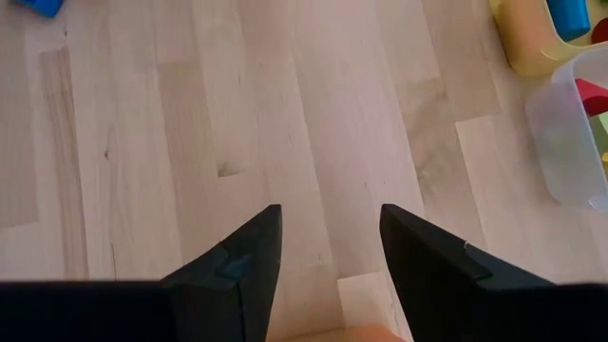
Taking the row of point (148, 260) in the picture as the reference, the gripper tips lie above it.
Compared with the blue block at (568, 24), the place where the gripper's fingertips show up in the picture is lower.
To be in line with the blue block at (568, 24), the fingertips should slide 23 cm to the right.
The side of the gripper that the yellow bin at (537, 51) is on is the right.
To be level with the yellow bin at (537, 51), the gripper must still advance 19 cm.
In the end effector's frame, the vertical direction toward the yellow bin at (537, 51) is up.
